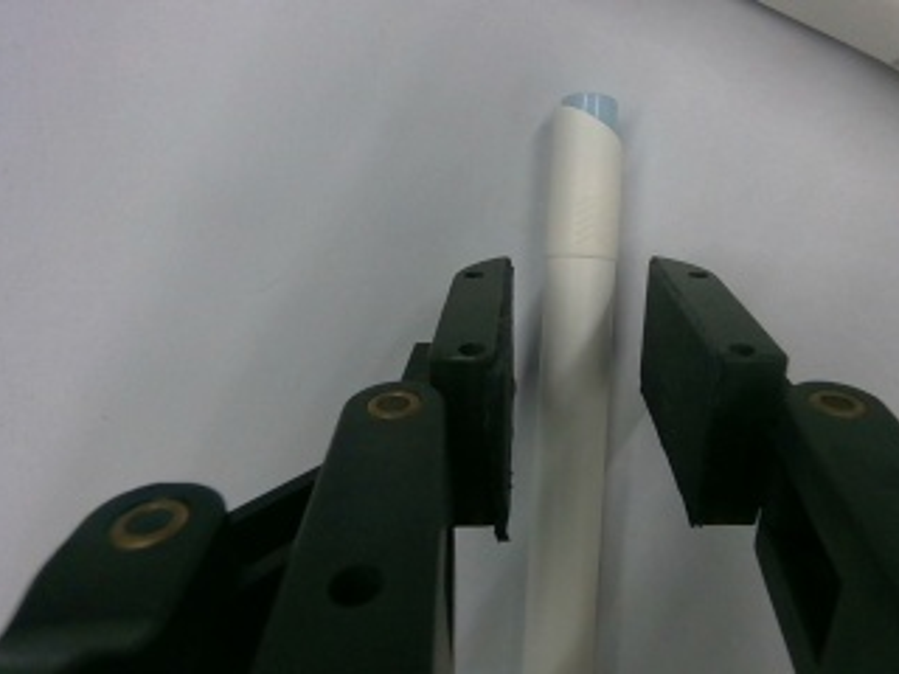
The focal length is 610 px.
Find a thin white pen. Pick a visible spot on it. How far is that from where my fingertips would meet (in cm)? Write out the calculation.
Where the fingertips would meet: at (591, 348), depth: about 11.2 cm
Thin white pen: at (580, 321), depth: about 10.4 cm
Forward = object depth - fingertip depth = 10.4 - 11.2 = -0.8 cm
Right of the fingertips: about -0.2 cm
Down from the fingertips: about -0.5 cm
Straight-line distance = sqrt(forward^2 + right^2 + down^2) = sqrt((-0.8)^2 + (-0.2)^2 + (-0.5)^2) = 1.0 cm
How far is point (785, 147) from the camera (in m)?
0.113
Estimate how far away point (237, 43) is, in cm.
12.2
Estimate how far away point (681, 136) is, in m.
0.115
